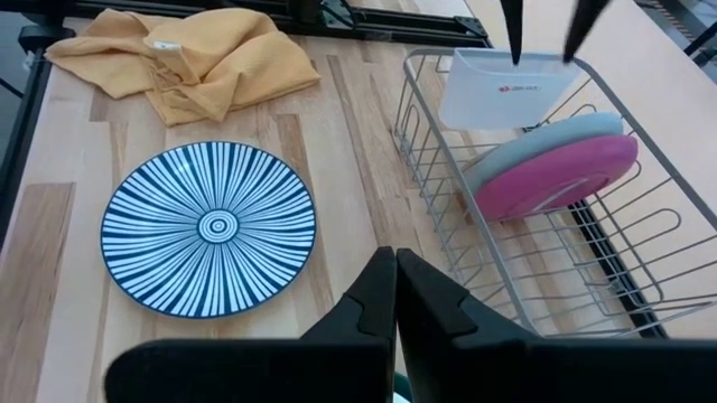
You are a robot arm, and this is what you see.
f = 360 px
How do the magenta-pink plate @ [556, 174] and the frosted container @ [505, 91] compare, which is closer to the camera?

The magenta-pink plate

Who is nearer to the camera, the surface at [359, 29] or the surface at [320, 308]?

The surface at [320, 308]

From where this photo was taken, how far away is the grey plate @ [538, 137]?

0.385 m

